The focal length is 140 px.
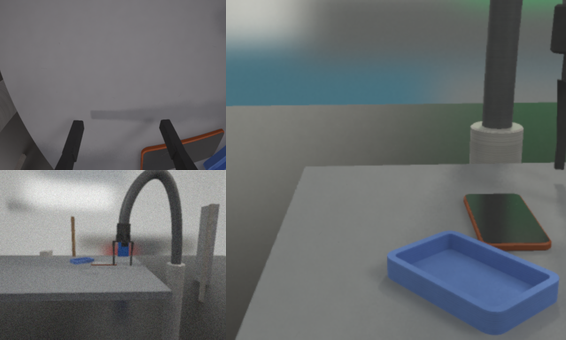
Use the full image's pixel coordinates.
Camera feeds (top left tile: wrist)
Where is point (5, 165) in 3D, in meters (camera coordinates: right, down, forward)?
(-1.598, 1.213, 1.439)

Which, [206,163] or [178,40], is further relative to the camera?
[206,163]

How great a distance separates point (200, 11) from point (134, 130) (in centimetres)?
14.7

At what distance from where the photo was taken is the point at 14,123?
3.482 ft

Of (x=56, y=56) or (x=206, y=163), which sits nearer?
(x=56, y=56)

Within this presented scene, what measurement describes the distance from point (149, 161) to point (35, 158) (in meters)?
1.604

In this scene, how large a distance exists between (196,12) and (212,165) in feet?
0.858

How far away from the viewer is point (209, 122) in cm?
16.4

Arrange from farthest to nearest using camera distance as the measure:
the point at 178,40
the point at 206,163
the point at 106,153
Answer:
the point at 206,163
the point at 106,153
the point at 178,40

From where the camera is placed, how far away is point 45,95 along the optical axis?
0.139m

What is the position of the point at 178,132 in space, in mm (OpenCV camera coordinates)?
(87, 64, 168)

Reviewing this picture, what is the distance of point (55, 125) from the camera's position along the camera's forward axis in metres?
0.157

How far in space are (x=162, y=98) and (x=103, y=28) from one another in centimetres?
9.3

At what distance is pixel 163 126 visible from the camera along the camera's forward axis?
0.124m

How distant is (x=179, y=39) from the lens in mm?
118

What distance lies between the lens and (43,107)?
0.477 feet

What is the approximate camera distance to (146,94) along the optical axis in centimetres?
14.1
